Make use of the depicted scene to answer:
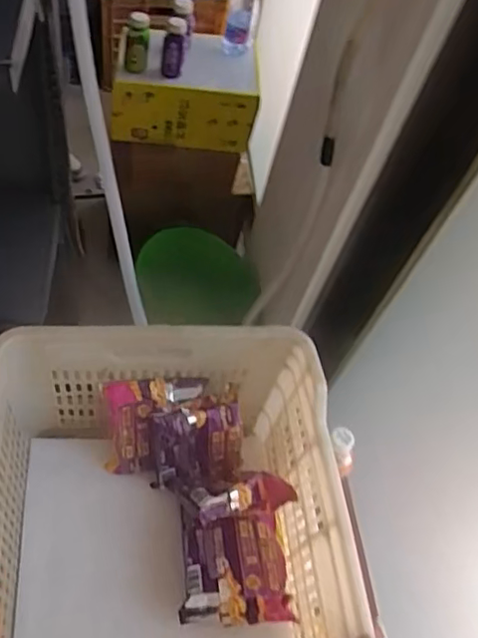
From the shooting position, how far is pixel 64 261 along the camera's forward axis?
2.118 meters

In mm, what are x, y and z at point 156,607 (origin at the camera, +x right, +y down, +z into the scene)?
(-133, 421, 887)

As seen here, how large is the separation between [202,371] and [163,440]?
0.375 ft

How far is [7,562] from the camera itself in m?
0.737

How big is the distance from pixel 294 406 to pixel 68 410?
34.8cm

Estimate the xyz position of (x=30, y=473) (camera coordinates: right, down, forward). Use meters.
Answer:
(-0.338, 0.243, 0.907)

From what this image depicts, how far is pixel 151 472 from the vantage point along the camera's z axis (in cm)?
91.4

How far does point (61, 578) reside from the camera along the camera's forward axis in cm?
88.5

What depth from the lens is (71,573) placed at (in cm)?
88.9

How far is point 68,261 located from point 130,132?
2.476 ft

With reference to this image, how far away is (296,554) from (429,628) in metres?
0.465

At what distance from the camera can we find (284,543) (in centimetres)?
85.7

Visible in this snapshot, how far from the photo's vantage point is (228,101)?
1.416 m

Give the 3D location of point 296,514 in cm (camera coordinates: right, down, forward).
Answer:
(6.3, 26.3, 85.1)

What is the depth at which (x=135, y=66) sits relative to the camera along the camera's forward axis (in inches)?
55.18

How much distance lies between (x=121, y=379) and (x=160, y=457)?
4.88 inches

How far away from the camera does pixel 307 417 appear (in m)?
0.806

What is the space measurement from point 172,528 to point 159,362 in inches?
10.42
